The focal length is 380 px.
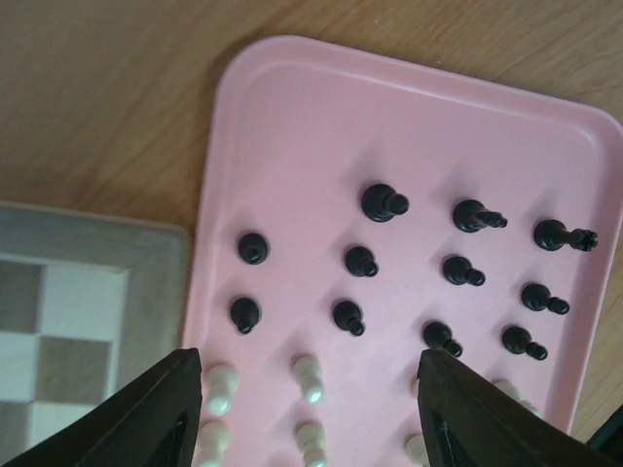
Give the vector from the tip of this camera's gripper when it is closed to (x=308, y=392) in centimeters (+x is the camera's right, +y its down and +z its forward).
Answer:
(-0.1, 3.9, 8.2)

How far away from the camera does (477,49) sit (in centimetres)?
19.7

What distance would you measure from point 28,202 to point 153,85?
0.080 m

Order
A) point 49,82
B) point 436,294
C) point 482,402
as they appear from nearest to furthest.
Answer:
point 482,402 → point 49,82 → point 436,294

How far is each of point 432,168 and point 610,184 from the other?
0.104m

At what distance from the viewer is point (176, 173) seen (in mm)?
184

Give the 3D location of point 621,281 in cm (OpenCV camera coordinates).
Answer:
(18.9, 2.8, 22.7)

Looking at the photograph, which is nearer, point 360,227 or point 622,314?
point 360,227

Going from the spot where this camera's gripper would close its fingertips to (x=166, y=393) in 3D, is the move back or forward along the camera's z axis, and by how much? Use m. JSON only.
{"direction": "back", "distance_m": 0.020}

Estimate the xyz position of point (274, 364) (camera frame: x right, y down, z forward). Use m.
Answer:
(-0.017, 0.067, 0.199)

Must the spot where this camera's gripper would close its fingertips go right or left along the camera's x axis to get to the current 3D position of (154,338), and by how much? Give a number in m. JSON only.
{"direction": "left", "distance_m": 0.069}

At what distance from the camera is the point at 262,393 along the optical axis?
7.88 inches

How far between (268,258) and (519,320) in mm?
148

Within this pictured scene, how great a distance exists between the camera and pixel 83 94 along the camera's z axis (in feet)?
0.570

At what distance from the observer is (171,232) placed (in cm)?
16.5

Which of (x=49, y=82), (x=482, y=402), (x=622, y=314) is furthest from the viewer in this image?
(x=622, y=314)

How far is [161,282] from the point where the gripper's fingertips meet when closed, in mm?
96

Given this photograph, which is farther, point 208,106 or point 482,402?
point 208,106

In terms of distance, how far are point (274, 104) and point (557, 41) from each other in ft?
0.517

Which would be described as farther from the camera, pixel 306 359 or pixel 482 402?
pixel 306 359

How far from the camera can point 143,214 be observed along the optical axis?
184 mm

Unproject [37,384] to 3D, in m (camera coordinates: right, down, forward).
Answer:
(-0.117, 0.064, 0.162)

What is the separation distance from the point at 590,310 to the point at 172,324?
0.224 meters

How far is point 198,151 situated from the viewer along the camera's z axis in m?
0.184

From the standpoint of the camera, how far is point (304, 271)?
196mm

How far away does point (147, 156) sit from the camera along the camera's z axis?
7.13 inches

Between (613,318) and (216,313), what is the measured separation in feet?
0.773
